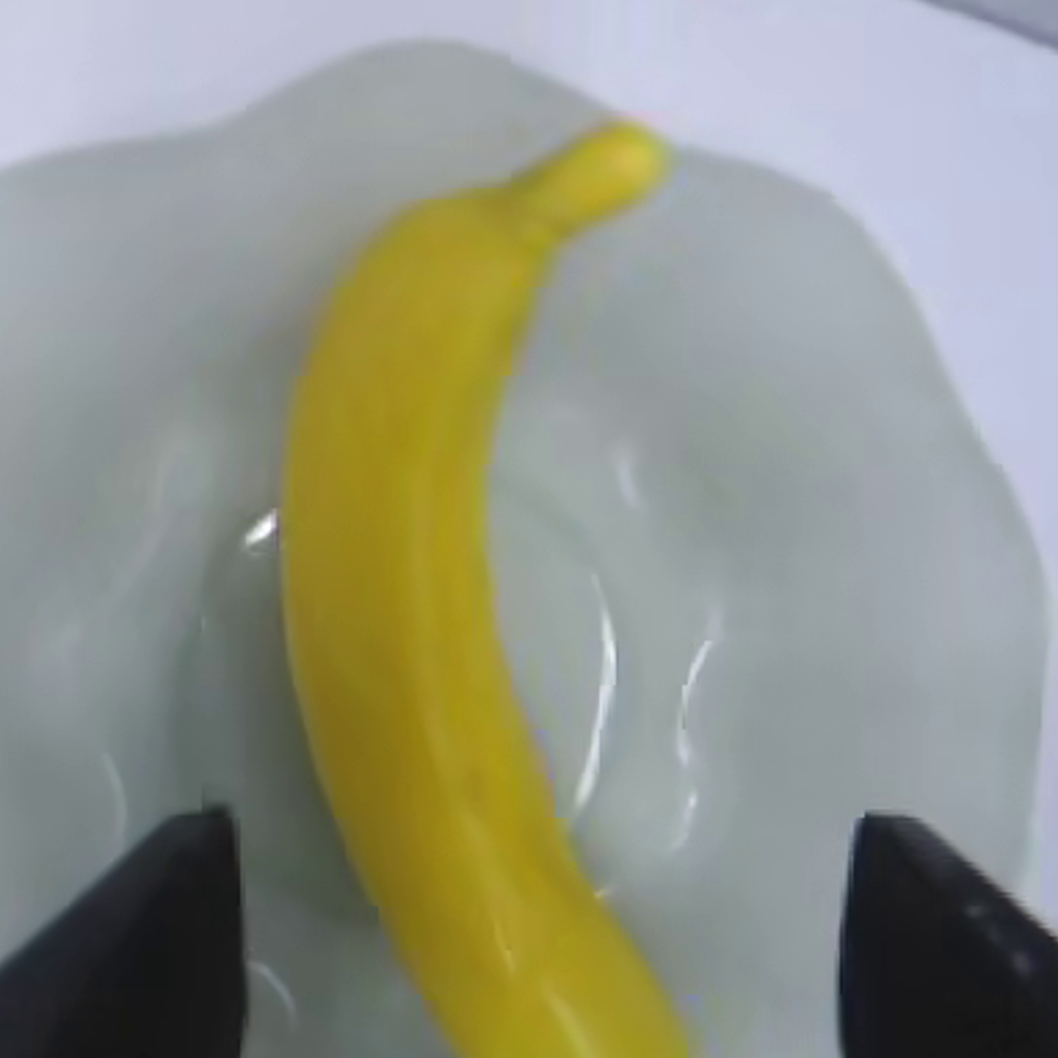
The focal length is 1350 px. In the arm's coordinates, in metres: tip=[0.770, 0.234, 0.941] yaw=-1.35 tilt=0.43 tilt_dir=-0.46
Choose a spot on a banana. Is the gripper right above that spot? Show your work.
Banana: at (457, 680)
Spot straight below the gripper: (334, 721)
Gap right in the picture ≈ 0.021 m
Gap up in the picture ≈ 0.008 m
Picture right, in the arm's axes = (cos(yaw), sin(yaw)) = (cos(-1.35), sin(-1.35)) = (0.219, -0.976)
Picture up, in the arm's axes = (-sin(yaw), cos(yaw)) = (0.976, 0.219)
Move = gap right * picture right + gap up * picture up = 0.021 * (0.219, -0.976) + 0.008 * (0.976, 0.219) = (0.012, -0.019) m
Goal = tip + move = (0.770, 0.234) + (0.012, -0.019) = (0.782, 0.215) m
Distance to move = sqrt(0.012^2 + (-0.019)^2) = 0.022 m
Lined up (within 0.02 m)? 0.022 >= 0.02, so no
